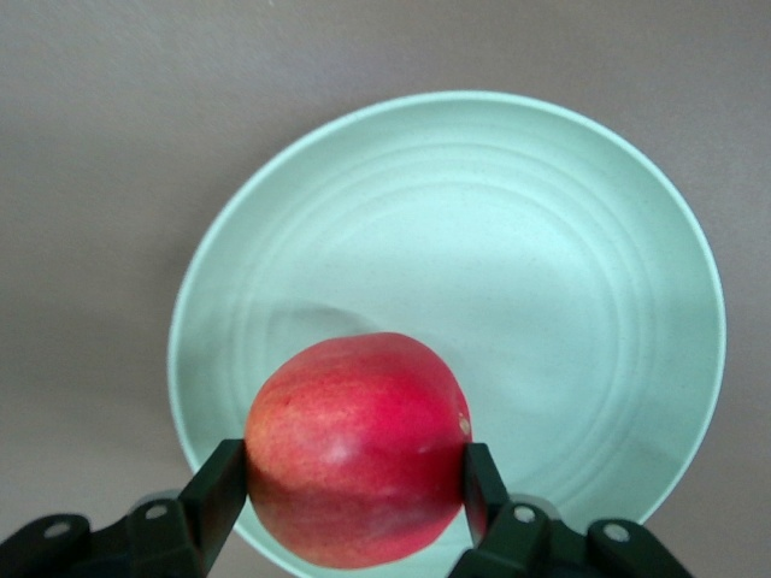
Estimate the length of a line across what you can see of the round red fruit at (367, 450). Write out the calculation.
True span ≈ 6.7 cm
Opposite edges: (247, 460), (465, 443)
Span in the image = √((465 − 247)² + (460 − 443)²) = 219 px
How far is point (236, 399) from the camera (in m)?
0.201
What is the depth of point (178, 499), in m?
0.118
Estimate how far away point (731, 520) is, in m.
0.246
